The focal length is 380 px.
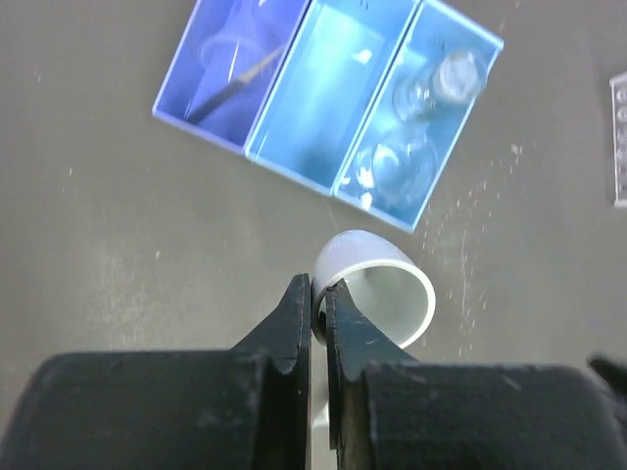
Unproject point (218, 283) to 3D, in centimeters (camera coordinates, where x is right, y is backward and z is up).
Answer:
(-9.7, -37.1, -4.6)

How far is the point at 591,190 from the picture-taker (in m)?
0.405

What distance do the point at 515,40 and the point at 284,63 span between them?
250mm

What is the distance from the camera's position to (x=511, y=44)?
0.381 m

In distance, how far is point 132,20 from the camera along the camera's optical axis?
1.119ft

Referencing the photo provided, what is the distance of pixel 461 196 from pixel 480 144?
5.6cm

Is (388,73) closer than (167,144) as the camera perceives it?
Yes

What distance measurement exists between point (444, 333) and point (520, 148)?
20.8cm

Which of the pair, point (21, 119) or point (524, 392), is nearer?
point (524, 392)

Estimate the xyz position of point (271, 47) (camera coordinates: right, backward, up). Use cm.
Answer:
(-4.3, -35.2, 17.4)

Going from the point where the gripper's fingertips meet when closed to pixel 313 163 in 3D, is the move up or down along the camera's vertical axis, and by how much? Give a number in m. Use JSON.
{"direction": "up", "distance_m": 0.089}

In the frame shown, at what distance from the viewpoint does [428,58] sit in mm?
365

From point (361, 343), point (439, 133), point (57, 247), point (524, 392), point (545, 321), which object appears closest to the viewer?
point (524, 392)

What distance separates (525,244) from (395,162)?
167mm

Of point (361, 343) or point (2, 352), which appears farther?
point (2, 352)

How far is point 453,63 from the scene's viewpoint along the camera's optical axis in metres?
0.283

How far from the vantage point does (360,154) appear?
1.216ft

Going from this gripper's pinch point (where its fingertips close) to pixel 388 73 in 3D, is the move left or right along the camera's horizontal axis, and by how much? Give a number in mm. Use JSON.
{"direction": "right", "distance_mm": 54}

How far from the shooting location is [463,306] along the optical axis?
40.1 centimetres

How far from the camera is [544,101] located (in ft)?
1.279

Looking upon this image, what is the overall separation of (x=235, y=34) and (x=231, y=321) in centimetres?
27.0

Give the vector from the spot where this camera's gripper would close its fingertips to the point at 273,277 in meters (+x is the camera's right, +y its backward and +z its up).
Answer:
(-0.045, -0.227, -0.022)

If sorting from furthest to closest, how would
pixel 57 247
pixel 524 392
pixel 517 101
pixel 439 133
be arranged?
1. pixel 517 101
2. pixel 57 247
3. pixel 439 133
4. pixel 524 392

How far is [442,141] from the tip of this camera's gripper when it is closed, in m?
0.226

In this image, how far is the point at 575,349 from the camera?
1.381ft

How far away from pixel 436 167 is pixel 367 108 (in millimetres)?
75

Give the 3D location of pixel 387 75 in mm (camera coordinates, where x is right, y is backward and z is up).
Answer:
(54, -297, 125)
